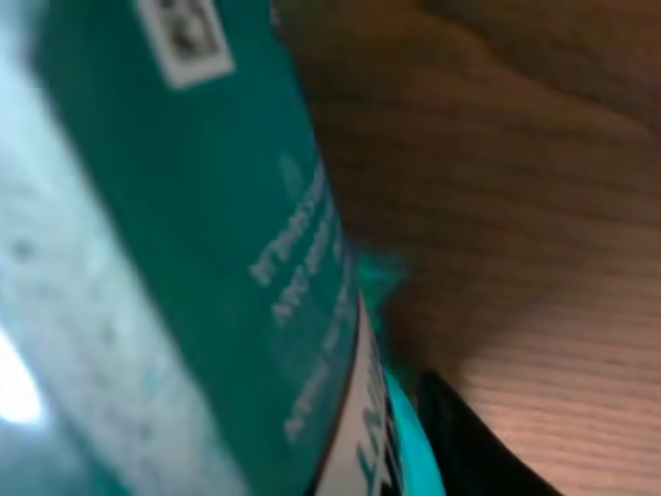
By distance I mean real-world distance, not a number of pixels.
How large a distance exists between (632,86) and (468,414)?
61mm

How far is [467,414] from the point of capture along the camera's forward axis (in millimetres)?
72

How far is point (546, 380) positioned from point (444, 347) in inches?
0.98

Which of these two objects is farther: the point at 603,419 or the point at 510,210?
the point at 603,419

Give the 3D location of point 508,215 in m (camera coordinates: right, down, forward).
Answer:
(0.034, -0.006, 0.086)

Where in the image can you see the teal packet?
(190,236)

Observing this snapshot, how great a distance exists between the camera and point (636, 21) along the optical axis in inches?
2.87

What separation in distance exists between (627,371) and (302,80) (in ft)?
0.305

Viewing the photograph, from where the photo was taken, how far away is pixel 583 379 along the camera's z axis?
0.102 m

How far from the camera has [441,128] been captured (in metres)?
0.080

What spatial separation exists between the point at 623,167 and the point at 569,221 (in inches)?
0.50

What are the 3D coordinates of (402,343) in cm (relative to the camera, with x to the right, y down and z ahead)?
(1.6, 2.1, 9.8)

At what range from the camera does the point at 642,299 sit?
93 mm

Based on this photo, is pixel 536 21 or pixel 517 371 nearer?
pixel 536 21

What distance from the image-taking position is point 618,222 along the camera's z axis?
8.7 cm

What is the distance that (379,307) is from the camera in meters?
0.095

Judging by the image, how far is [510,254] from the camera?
9.0 cm
